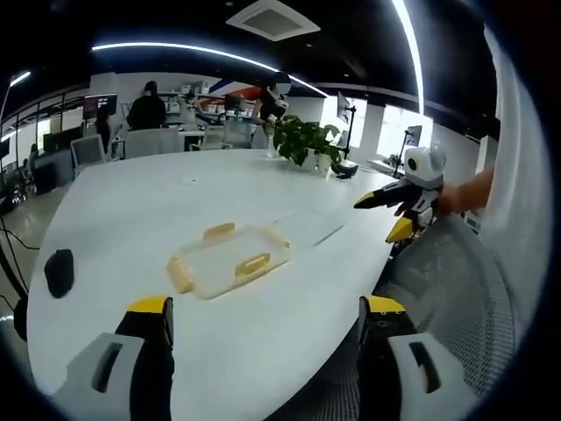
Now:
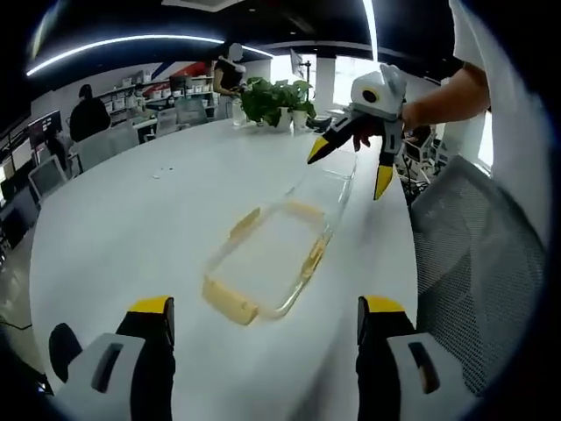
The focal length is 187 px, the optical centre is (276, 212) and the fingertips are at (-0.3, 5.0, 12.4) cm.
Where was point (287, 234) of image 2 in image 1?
[248, 249]
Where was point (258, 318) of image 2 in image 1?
[191, 293]
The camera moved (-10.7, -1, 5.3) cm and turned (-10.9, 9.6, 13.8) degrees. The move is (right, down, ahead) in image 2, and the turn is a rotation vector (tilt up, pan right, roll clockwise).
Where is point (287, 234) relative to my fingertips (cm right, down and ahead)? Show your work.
Same point in image 1: (248, 249)
Lens distortion: small
Corrected for the turn = (248, 249) rotated by (10.9, -9.6, -13.8) degrees = (222, 223)
Parallax in x = 222 − 287 = -65 px
Pixels from centre = 222 − 276 = -54 px
Depth = (focal length × move right − pixels from centre × move ahead) ÷ parallax = (187 × (-10.7) − (-54) × 5.3) ÷ (-65) = (-2000.9 − (-286.2)) ÷ (-65) = -1714.7 ÷ (-65) = 26.4 cm
Right of the camera ≈ 1.4 cm
Down from the camera ≈ 3.2 cm
From the fingertips = (right, down, depth) − fingertips = (1.4, 3.2, 26.4) − (-0.3, 5.0, 12.4) = (1.7, -1.8, 14.0) cm
Is that point where the fingertips would close? no
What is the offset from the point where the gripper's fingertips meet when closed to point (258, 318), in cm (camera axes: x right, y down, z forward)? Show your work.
Same point in image 1: (191, 293)
Lens distortion: too large to triangulate
Estimated depth ≈ 16.1 cm
Right of the camera ≈ -1.8 cm
Down from the camera ≈ 10.4 cm
From the fingertips = (right, down, depth) − fingertips = (-1.8, 10.4, 16.1) − (-0.3, 5.0, 12.4) = (-1.5, 5.4, 3.7) cm
Is that point where the fingertips would close? no
